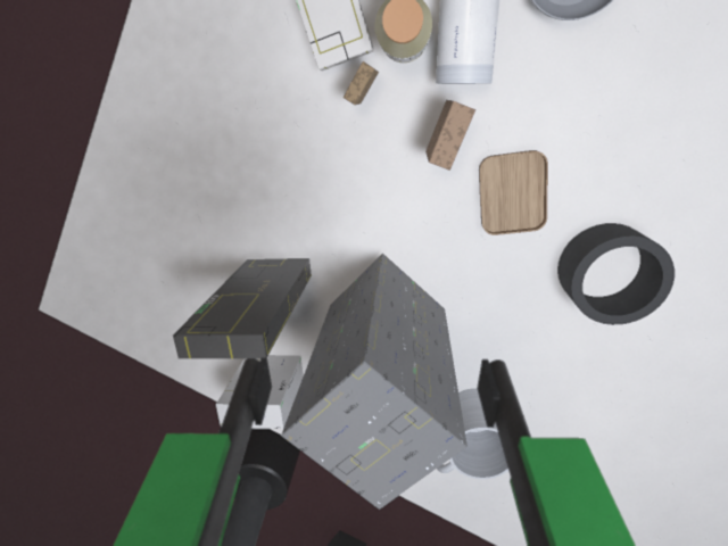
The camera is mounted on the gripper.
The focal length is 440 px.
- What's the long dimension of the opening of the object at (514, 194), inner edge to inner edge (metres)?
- ~0.08 m
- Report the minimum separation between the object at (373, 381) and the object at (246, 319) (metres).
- ~0.04 m
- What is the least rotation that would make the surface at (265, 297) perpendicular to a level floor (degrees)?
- ~0°
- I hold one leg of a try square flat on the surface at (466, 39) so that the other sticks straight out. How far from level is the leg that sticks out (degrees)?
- ~84°
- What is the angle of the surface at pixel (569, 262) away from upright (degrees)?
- ~0°
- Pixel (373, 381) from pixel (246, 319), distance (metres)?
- ~0.14 m
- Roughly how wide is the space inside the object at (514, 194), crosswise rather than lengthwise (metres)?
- ~0.06 m
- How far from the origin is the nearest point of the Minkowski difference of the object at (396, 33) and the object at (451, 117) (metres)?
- ~0.05 m
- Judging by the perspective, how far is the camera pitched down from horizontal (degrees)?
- ~67°
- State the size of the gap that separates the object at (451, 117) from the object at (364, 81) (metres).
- ~0.07 m
